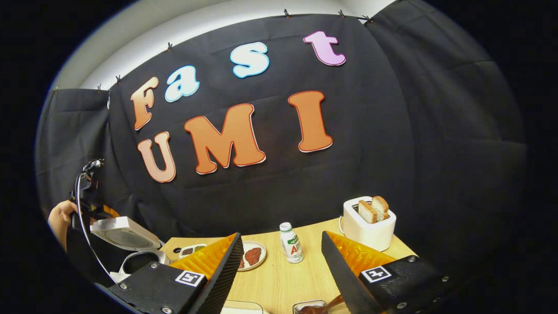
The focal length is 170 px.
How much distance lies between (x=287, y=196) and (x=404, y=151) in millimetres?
706

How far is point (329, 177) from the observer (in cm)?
77.5

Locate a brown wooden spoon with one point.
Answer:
(316,312)

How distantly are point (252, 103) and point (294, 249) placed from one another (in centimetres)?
69.2

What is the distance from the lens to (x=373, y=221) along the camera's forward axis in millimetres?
385

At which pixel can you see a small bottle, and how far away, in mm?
(292,242), 454 mm

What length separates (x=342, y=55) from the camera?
2.243ft

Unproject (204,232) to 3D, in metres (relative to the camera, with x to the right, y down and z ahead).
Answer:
(-0.458, 0.524, 0.851)

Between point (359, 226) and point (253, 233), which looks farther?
point (253, 233)

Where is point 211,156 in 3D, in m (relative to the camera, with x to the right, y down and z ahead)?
(-0.334, -0.006, 0.773)

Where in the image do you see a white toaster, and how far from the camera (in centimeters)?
[366, 227], 37.3 centimeters

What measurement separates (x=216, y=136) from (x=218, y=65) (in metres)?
0.429

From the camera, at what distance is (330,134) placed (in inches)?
29.34

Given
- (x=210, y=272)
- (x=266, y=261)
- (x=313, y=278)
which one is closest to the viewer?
(x=210, y=272)

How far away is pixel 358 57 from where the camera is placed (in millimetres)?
676

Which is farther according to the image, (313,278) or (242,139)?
(242,139)

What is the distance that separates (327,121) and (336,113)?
2.67 inches

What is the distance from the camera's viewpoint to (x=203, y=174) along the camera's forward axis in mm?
783

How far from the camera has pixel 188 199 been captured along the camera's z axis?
2.670ft

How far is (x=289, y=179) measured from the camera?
0.776 meters

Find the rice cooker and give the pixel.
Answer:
(137, 256)
